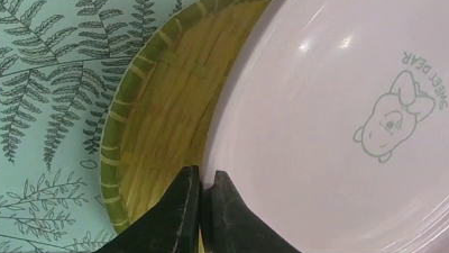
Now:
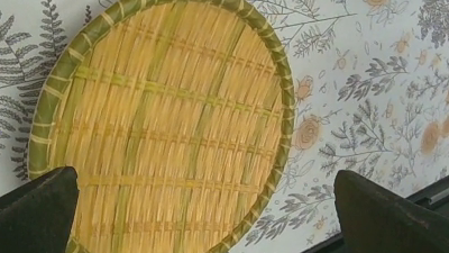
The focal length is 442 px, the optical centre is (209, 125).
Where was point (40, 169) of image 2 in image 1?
[112, 145]
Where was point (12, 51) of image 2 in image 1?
[103, 26]
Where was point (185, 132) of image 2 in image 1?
hidden
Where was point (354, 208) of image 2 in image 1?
on the gripper
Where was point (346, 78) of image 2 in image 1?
hidden
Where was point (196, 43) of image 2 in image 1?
hidden
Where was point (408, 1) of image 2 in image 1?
out of view
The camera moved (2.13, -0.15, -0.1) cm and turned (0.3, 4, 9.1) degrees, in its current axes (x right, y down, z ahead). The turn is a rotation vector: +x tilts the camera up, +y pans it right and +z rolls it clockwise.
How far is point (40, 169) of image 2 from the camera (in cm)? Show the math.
In image 1: (112, 145)
Lens distortion: small
Without the rotation = (112, 145) rotated by (-0.3, -4, -9.1) degrees = (84, 166)
Parallax in x = 84 - 40 = 44 px
Pixels from centre = 84 - 209 = -125 px
Depth = (focal length × move right - pixels from centre × move ahead) / parallax = (442 × 2.13 - (-125) × (-0.1)) / 44 = (941.46 - 12.5) / 44 = 928.96 / 44 = 21.1 cm
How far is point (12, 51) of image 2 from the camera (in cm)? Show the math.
In image 1: (103, 26)
Lens distortion: small
Without the rotation = (103, 26) rotated by (-0.3, -4, -9.1) degrees = (55, 47)
Parallax in x = 55 - 12 = 43 px
Pixels from centre = 55 - 209 = -154 px
Depth = (focal length × move right - pixels from centre × move ahead) / parallax = (442 × 2.13 - (-154) × (-0.1)) / 43 = (941.46 - 15.4) / 43 = 926.06 / 43 = 21.5 cm
